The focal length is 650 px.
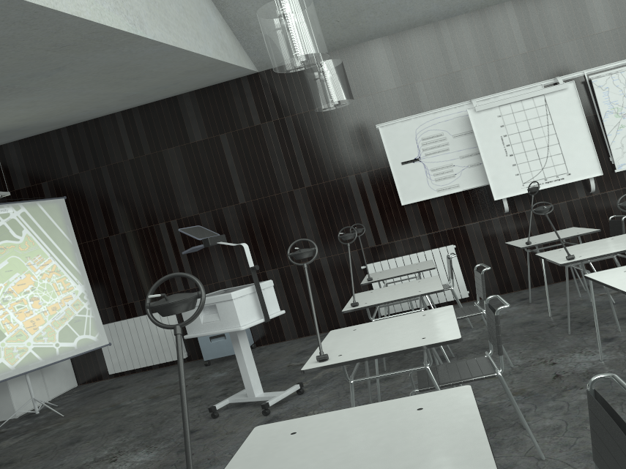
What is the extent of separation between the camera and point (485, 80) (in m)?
7.47

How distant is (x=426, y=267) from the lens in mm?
6022

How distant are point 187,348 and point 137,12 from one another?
495cm

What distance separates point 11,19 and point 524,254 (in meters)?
6.00

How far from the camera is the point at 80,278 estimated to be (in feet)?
24.6

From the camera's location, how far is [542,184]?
7176 mm

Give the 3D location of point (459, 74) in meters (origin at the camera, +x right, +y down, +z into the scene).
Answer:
(1.71, -1.86, 7.51)

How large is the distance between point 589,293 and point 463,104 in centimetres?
267

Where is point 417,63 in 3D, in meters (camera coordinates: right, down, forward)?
(1.23, -2.02, 7.59)

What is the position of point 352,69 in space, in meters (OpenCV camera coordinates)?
(0.47, -1.98, 7.71)

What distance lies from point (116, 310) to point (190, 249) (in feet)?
11.9

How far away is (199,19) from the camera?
5.73 m

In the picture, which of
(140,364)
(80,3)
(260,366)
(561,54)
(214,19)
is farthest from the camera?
(140,364)

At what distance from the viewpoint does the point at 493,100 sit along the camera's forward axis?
7.42m

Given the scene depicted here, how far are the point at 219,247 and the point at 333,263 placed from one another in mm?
1430

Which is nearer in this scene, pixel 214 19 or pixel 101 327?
pixel 214 19

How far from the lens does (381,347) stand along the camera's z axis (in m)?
2.88

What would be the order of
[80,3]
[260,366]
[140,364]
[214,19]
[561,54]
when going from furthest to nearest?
[140,364], [561,54], [260,366], [214,19], [80,3]

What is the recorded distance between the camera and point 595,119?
23.9 ft

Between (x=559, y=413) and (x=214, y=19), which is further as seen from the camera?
(x=214, y=19)

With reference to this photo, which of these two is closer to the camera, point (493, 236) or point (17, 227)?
point (17, 227)

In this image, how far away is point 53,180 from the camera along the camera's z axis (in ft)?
27.3

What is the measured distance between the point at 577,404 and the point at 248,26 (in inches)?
203
